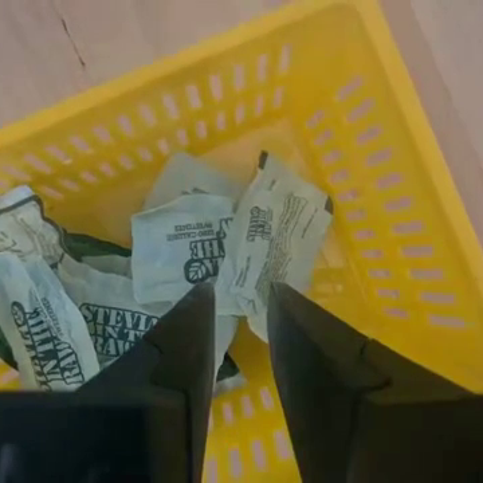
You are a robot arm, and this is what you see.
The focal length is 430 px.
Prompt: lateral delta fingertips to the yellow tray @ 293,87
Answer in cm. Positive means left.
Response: -2.0

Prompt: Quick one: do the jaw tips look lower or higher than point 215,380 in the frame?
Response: higher

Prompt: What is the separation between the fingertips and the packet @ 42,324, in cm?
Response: 6.2

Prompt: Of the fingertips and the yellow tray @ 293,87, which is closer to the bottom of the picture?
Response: the fingertips

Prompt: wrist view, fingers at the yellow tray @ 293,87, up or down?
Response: up

